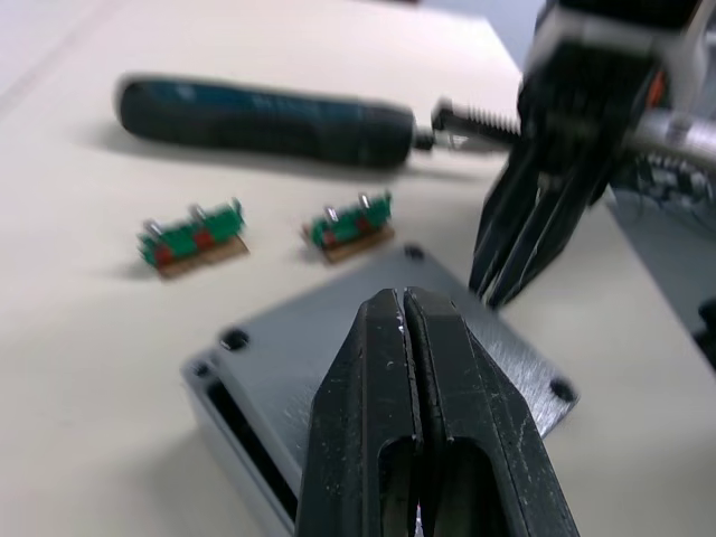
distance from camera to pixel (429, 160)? 12 inches.
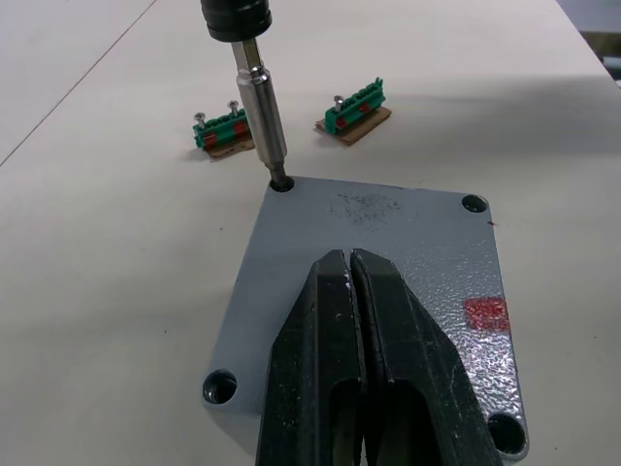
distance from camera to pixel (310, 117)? 10 inches.
